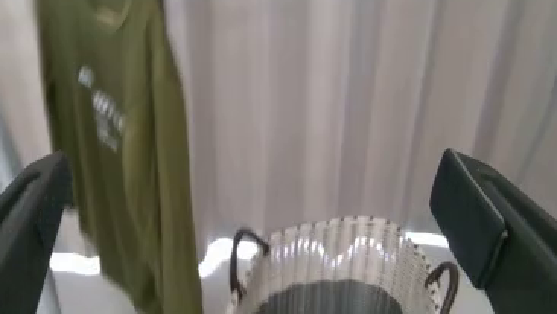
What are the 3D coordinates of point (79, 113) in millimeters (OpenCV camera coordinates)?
(-321, -71, 763)

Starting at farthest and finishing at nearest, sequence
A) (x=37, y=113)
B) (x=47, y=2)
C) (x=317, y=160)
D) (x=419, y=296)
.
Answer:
(x=317, y=160)
(x=37, y=113)
(x=419, y=296)
(x=47, y=2)

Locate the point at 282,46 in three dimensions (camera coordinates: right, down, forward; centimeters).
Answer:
(0.6, -29.2, 132.5)

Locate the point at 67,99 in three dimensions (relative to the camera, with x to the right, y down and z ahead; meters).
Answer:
(-0.355, -0.097, 0.792)

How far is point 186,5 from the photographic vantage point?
121.9 centimetres

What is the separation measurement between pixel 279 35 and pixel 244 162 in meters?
0.385

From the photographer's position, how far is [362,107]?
1.466m

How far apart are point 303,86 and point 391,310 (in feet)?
2.102

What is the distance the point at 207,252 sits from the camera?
61.37 inches

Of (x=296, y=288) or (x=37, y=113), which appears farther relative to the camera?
(x=37, y=113)

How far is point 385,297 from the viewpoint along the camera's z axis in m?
1.072

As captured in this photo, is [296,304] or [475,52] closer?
[296,304]

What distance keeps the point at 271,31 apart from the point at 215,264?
0.750m

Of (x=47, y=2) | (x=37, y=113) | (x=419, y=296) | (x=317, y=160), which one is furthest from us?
(x=317, y=160)

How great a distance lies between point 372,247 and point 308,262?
5.60 inches

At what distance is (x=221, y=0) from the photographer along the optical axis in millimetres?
1236

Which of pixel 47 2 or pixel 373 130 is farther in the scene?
pixel 373 130

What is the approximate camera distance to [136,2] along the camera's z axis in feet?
1.594

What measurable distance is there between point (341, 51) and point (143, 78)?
94.9 cm

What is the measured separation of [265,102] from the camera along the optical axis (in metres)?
1.390

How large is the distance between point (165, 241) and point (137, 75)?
200 mm

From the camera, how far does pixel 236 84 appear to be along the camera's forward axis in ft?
4.427

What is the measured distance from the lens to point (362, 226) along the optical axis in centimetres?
105.2
